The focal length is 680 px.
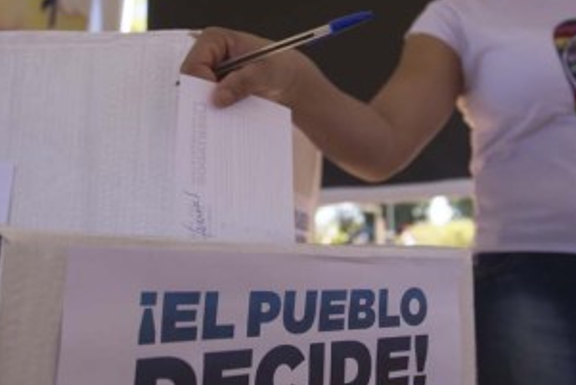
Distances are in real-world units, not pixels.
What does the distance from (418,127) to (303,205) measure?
0.22 meters

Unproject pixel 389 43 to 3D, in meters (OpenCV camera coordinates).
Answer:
(0.32, -0.48, 2.13)

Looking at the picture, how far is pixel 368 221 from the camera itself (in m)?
13.1

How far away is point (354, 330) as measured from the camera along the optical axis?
1.26ft

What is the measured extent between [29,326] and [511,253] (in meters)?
0.67

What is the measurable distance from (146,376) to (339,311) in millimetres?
123

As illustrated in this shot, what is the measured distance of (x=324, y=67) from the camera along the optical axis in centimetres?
210

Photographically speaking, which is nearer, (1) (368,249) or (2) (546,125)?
(1) (368,249)

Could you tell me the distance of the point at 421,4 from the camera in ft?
6.96

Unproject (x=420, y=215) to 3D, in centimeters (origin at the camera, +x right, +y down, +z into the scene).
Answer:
(261, 41, 1365)

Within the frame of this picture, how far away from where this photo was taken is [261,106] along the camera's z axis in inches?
17.1

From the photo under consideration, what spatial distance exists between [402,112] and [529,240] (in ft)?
0.70

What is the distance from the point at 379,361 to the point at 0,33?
1.05ft

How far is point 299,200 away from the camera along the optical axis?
0.88m

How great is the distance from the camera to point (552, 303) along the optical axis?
764 millimetres

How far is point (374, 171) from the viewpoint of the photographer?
71 cm

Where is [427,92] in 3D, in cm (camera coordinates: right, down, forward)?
(16, -12, 79)

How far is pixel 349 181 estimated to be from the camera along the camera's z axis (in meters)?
2.10

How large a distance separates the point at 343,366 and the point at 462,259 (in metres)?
0.12
